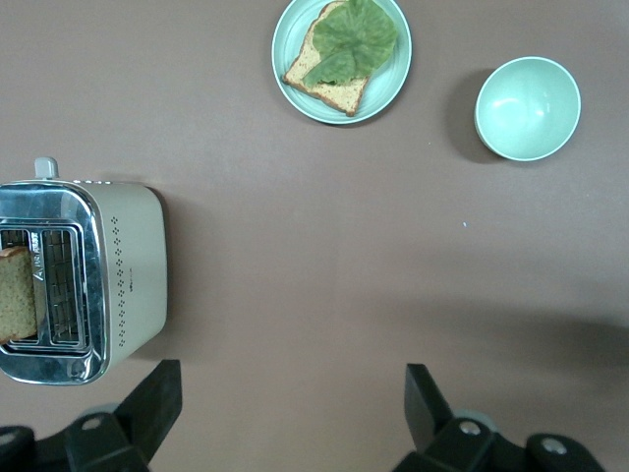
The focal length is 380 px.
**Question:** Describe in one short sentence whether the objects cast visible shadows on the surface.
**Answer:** Yes, the objects cast soft shadows on the surface.

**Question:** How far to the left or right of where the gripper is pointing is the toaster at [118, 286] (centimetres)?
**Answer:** 24.0 to the left

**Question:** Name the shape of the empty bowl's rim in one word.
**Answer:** Round

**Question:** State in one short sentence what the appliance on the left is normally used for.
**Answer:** It is used for toasting slices of bread.

